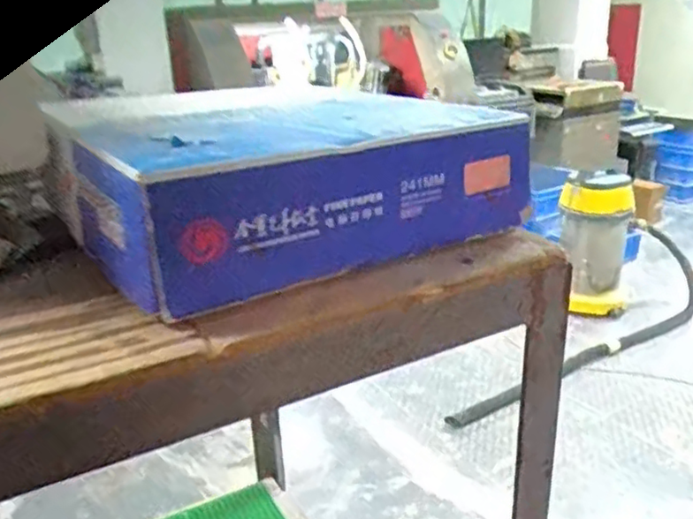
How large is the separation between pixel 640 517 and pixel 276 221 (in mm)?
2213

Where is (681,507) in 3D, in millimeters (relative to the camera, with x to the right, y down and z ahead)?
(1121, 829, 2156)

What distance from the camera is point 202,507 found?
3.451ft

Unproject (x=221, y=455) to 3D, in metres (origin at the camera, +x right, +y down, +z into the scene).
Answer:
(-0.460, 0.723, 2.371)

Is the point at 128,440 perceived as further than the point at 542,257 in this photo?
No

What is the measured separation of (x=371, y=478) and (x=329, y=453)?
32.1 cm

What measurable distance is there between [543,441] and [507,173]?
19.7 centimetres

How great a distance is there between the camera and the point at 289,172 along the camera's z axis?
0.34 meters

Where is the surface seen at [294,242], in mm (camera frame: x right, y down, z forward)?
(-28, -9, 351)

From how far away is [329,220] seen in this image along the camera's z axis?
1.176 ft

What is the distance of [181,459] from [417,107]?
6.940 ft

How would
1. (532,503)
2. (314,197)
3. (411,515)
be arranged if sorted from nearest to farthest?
(314,197), (532,503), (411,515)

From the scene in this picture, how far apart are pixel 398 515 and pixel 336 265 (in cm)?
194.9

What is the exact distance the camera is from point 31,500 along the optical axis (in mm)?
2106

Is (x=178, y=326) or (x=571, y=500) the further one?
(x=571, y=500)

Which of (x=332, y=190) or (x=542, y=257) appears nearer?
(x=332, y=190)

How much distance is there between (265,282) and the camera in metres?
0.35

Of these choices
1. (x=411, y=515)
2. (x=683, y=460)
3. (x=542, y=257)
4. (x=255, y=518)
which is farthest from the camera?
(x=683, y=460)

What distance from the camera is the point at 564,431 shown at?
2478 millimetres

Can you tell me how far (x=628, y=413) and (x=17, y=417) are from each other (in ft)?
9.13

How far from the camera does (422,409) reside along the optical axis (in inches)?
106.78

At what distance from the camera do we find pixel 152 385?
299mm

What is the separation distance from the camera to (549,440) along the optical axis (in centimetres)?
47.2
